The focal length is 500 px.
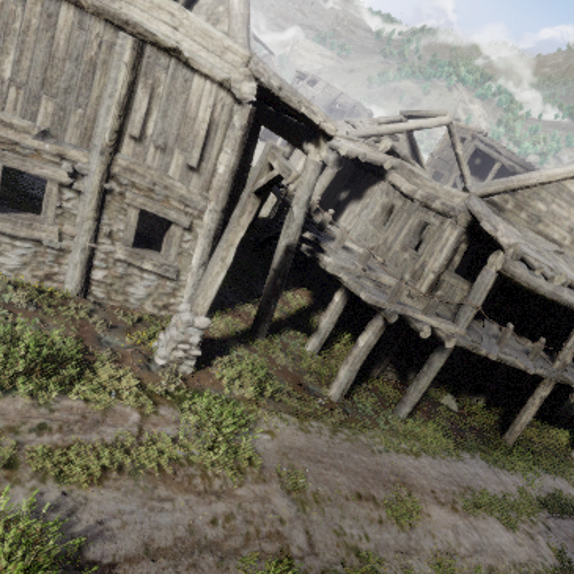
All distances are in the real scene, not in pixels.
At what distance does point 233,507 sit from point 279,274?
6.39 m

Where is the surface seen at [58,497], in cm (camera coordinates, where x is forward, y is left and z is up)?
(634, 284, -267)

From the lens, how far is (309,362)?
43.7 ft

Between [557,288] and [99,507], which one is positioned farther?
[557,288]

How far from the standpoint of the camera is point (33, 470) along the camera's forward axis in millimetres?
6538

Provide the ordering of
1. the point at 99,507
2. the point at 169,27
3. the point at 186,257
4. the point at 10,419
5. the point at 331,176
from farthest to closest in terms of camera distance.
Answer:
the point at 331,176 > the point at 186,257 > the point at 169,27 > the point at 10,419 > the point at 99,507

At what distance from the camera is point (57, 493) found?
21.0 feet

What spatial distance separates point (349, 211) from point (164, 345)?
1137 centimetres

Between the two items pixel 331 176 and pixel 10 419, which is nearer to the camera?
pixel 10 419

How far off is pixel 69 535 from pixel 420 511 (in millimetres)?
6637

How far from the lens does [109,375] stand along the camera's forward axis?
894 cm

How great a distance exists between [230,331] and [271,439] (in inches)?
166

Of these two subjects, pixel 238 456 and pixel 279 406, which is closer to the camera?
pixel 238 456

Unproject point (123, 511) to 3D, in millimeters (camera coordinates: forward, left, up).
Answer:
(6546, 2131, -2974)

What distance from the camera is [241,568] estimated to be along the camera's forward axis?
6.52m

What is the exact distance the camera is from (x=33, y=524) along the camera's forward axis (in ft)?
18.6

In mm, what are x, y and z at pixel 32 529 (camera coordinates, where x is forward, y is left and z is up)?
(5280, 2651, -2555)

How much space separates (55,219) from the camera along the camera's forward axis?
412 inches

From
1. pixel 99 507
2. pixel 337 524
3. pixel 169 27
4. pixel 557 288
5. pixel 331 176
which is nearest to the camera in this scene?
pixel 99 507

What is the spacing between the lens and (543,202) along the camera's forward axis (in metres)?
15.3

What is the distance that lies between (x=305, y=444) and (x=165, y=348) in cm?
338

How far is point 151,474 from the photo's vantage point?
24.2 feet

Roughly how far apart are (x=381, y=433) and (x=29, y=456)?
779 cm
